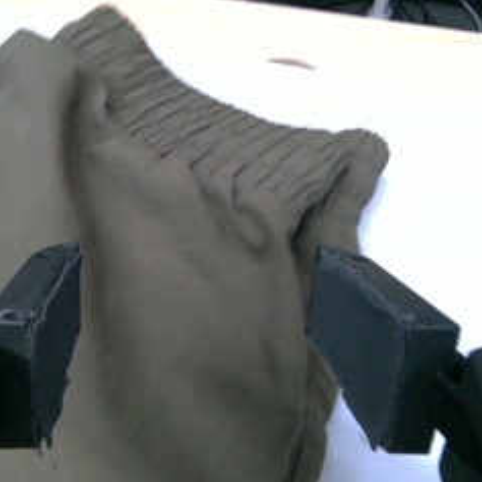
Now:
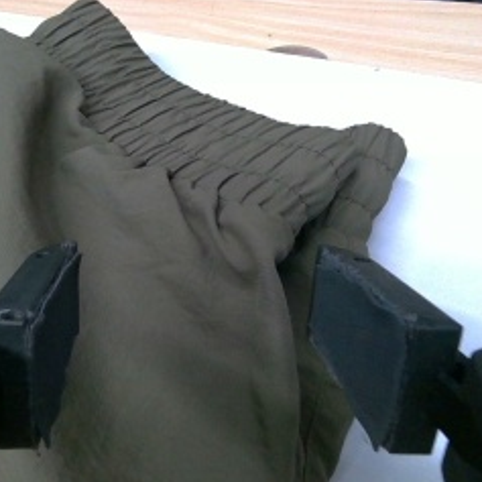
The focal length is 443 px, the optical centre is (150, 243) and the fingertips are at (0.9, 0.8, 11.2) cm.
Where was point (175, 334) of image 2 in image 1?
[195, 303]
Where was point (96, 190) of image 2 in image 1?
[122, 176]
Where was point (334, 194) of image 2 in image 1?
[331, 185]
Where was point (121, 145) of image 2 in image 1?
[142, 138]
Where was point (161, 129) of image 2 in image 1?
[178, 125]
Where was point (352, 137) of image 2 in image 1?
[345, 139]
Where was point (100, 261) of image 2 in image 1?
[127, 239]
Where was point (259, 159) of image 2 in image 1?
[266, 154]
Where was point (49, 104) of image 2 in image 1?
[78, 100]
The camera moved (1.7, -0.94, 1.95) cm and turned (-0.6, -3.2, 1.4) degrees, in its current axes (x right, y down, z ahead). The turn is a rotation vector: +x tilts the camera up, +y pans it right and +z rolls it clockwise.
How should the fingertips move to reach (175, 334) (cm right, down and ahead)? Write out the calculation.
Same point in image 1: (195, 303)
Lens distortion: small
With the camera's turn undone = (195, 303) rotated by (0.6, 3.2, -1.4) degrees = (221, 297)
Shift in x = 221 - 175 = 46 px
Pixels from centre = 221 - 150 = 71 px
Depth = (focal length * move right - pixels from centre * move ahead) / shift = (443 * 1.7 - 71 * 1.95) / 46 = (753.1 - 138.45) / 46 = 614.65 / 46 = 13.4 cm
Right of the camera = (x - centre x) * depth / focal length = (175 - 150) * 13.4 / 443 = 0.8 cm
Down from the camera = (y - centre y) * depth / focal length = (334 - 243) * 13.4 / 443 = 2.8 cm
Offset = (right, down, depth) - fingertips = (0.8, 2.8, 13.4) - (0.9, 0.8, 11.2) = (-0.1, 2.0, 2.2) cm
Is that point where the fingertips would close? no
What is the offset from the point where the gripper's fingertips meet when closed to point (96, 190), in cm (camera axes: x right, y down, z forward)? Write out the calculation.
Same point in image 1: (122, 176)
Lens distortion: small
With the camera's turn undone = (122, 176) rotated by (0.6, 3.2, -1.4) degrees = (145, 172)
Shift in x = 145 - 96 = 49 px
Pixels from centre = 145 - 150 = -5 px
Depth = (focal length * move right - pixels from centre * move ahead) / shift = (443 * 1.7 - (-5) * 1.95) / 49 = (753.1 - (-9.75)) / 49 = 762.85 / 49 = 15.6 cm
Right of the camera = (x - centre x) * depth / focal length = (96 - 150) * 15.6 / 443 = -1.9 cm
Down from the camera = (y - centre y) * depth / focal length = (190 - 243) * 15.6 / 443 = -1.9 cm
Offset = (right, down, depth) - fingertips = (-1.9, -1.9, 15.6) - (0.9, 0.8, 11.2) = (-2.8, -2.7, 4.4) cm
Is that point where the fingertips would close? no
